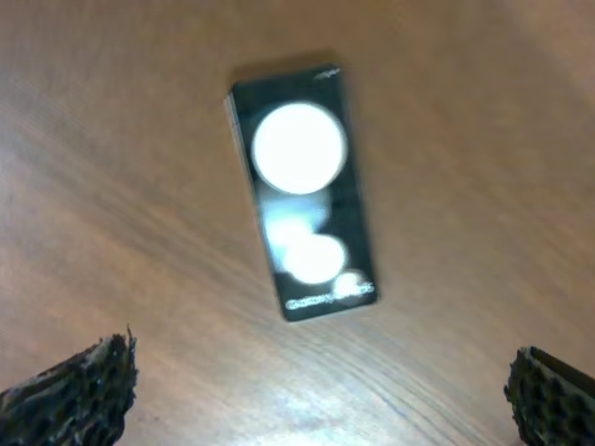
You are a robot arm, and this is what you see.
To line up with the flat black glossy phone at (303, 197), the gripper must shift left.
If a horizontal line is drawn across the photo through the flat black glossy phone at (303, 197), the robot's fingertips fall below it.
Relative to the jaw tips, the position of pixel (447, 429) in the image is lower.
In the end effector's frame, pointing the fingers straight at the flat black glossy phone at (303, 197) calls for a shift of 0.7 inches left and 1.2 inches down.
